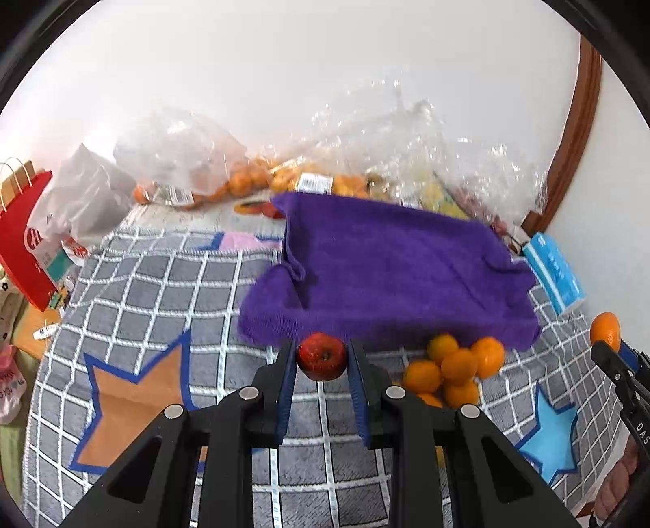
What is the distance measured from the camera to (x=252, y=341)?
0.207 metres

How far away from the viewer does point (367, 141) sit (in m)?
0.366

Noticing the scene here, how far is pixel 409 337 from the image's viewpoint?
0.220m

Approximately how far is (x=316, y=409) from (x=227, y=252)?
0.203 meters

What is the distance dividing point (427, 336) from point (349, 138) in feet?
1.060

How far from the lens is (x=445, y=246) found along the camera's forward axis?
1.163ft

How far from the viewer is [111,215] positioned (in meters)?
0.346

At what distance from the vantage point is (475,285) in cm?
30.9

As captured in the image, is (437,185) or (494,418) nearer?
(494,418)

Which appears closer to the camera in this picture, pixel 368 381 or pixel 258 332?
pixel 368 381

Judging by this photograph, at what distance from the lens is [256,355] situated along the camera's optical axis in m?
0.204

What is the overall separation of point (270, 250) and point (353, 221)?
5.02 inches

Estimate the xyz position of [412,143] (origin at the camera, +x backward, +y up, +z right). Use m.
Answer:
(-0.363, 0.239, 0.157)

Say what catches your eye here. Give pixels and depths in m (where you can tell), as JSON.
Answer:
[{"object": "purple towel", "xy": [389, 267], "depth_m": 0.302}, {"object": "grey checked blanket", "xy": [163, 284], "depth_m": 0.237}, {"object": "small red apple", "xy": [321, 356], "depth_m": 0.109}, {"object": "red paper bag", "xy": [24, 243]}]

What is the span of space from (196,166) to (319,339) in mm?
260

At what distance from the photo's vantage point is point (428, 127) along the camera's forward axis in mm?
364

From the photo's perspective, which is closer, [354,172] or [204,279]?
[204,279]

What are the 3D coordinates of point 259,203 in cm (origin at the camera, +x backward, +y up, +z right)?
(-36.6, 12.3, -9.5)
